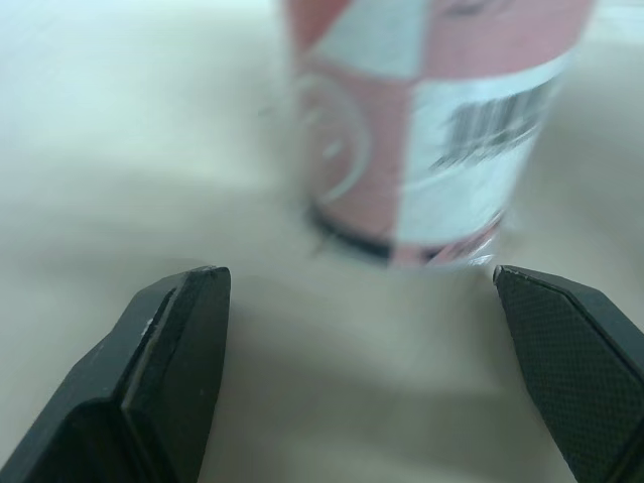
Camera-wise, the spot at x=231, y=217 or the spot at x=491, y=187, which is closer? the spot at x=491, y=187
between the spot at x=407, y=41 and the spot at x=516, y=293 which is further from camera the spot at x=516, y=293
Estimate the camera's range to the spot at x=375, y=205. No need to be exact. 0.09 m
